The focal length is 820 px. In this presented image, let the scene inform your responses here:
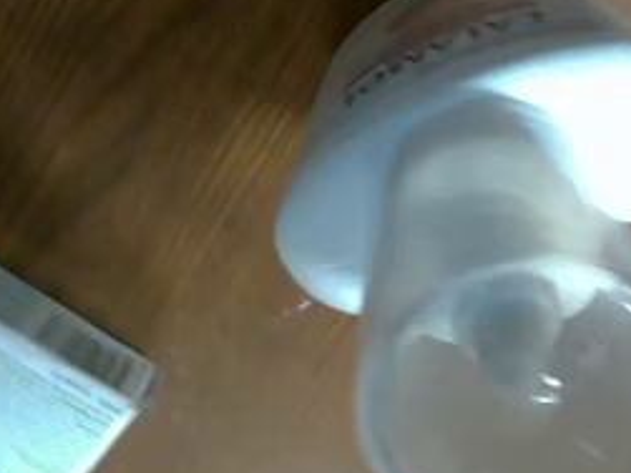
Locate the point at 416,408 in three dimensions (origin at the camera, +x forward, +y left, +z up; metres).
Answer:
(0.070, -0.009, -0.015)

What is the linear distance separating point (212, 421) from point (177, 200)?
0.237 ft

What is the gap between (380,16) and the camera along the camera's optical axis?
0.180 m

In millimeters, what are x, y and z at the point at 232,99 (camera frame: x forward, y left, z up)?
(206, 20, 34)

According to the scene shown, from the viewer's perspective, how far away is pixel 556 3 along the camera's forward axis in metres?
0.125

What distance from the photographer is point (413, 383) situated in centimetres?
7.0

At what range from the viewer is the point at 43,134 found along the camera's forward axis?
216mm

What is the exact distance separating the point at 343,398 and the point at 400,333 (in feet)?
0.578

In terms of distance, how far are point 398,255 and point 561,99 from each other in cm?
3.5

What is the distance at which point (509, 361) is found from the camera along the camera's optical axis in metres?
0.067

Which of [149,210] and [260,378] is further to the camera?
[260,378]

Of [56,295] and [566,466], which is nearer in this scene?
[566,466]

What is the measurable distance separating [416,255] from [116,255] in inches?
6.32

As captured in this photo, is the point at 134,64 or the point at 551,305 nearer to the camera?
the point at 551,305

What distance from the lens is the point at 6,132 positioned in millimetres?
217

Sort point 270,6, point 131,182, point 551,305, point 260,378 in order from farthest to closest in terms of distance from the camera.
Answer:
point 260,378 → point 131,182 → point 270,6 → point 551,305

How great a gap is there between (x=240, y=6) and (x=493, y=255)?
141 mm

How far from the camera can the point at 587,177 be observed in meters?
0.106

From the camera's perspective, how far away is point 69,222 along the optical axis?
0.742 ft

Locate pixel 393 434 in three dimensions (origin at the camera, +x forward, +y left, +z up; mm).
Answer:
(71, -7, -17)

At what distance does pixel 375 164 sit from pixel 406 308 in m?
0.038

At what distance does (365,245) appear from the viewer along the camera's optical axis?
109mm

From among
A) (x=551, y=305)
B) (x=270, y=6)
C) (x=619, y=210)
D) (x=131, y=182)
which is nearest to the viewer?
(x=551, y=305)
